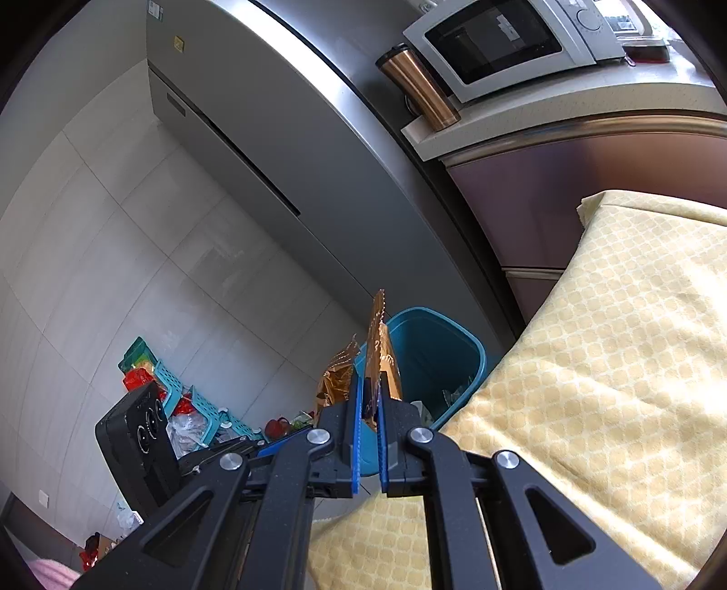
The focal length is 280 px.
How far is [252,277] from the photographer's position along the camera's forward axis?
50.06 inches

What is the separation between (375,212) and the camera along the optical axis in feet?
2.077

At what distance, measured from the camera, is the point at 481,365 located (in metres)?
0.247

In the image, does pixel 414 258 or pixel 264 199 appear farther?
pixel 264 199

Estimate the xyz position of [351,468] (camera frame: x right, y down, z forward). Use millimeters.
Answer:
(-4, 42, 69)

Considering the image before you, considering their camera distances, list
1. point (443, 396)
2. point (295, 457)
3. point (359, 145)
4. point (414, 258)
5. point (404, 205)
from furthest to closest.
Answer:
point (414, 258) → point (404, 205) → point (359, 145) → point (443, 396) → point (295, 457)

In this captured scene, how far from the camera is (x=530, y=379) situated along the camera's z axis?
15.4 cm

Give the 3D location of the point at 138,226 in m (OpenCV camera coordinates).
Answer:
(-1.054, -0.408, 0.925)

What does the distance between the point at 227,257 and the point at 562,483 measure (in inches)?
54.34

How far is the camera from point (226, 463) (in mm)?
62

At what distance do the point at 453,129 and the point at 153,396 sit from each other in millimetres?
571

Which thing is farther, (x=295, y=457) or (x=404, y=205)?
(x=404, y=205)

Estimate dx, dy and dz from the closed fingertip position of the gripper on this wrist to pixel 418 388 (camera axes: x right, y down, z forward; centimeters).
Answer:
(8.5, 8.4, 31.0)

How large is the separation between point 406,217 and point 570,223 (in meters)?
0.349

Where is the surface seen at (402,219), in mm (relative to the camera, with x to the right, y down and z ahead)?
(82, -212, 593)

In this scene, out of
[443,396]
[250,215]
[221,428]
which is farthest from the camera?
[250,215]

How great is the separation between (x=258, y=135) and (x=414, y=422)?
806 millimetres

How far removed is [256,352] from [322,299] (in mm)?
447

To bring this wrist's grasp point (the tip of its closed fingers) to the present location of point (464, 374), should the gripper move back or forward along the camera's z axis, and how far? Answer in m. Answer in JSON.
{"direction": "forward", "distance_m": 0.245}

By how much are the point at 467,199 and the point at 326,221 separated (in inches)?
17.45

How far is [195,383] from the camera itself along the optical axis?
3.808 feet

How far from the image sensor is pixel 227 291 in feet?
3.992

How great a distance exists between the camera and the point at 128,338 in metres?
0.950

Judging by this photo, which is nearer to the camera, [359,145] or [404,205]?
[359,145]

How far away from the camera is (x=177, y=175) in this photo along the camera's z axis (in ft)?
3.217

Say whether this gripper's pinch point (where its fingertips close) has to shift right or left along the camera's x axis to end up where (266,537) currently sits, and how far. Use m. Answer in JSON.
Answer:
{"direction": "left", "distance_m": 0.021}

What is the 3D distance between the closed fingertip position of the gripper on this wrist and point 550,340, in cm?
13.0
